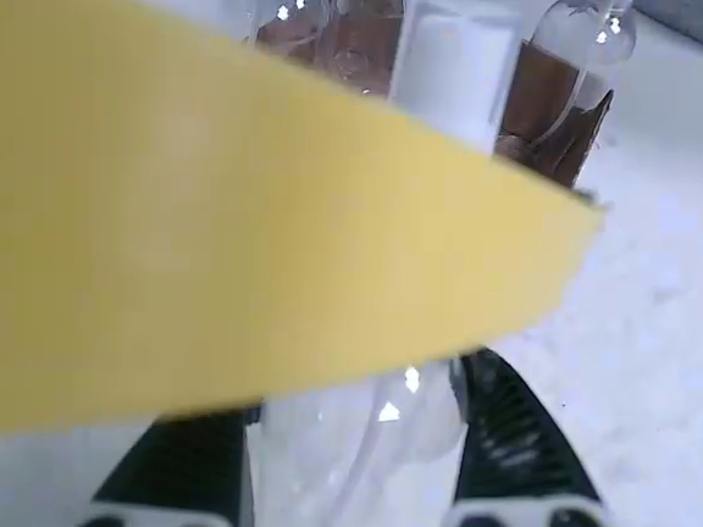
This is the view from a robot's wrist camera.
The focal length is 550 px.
[request] How much extra distance from the camera does pixel [532, 57] have compared with pixel [11, 517]?
[reply] by 9.3 centimetres
[request] How much extra distance from the camera does pixel [577, 337] have compared with pixel [127, 482]?
[reply] by 17.0 centimetres
[request] How much extra distance from the camera does pixel [524, 89] have compared with pixel [577, 486]?
[reply] by 20.9 centimetres
[request] Find the distance between pixel [577, 337] and pixel [532, 57].
[reply] That's roughly 14.0 centimetres.
[request] Tell me the distance between the camera and pixel [206, 5].
[reply] Roughly 33.2 centimetres from the viewpoint.
[request] Say how far pixel [577, 486] is from pixel [127, 482].
[reply] Looks like 6.8 centimetres.
